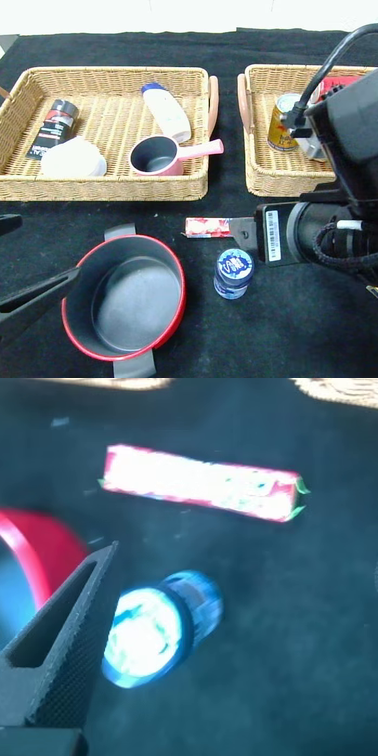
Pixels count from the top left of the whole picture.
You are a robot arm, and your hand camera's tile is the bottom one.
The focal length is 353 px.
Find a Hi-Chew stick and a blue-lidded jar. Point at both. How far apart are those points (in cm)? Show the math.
Hi-Chew stick: pixel (201, 484), depth ≈ 22.1 cm
Blue-lidded jar: pixel (155, 632), depth ≈ 16.8 cm
Gap across the image ≈ 8.7 cm
Depth gap = 22.1 - 16.8 = 5.3 cm
Total distance = sqrt(gap across the image^2 + depth gap^2) = sqrt(8.7^2 + 5.3^2) = 10.2 cm
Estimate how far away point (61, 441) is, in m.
0.257
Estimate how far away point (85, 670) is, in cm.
9.2
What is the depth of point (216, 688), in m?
0.251
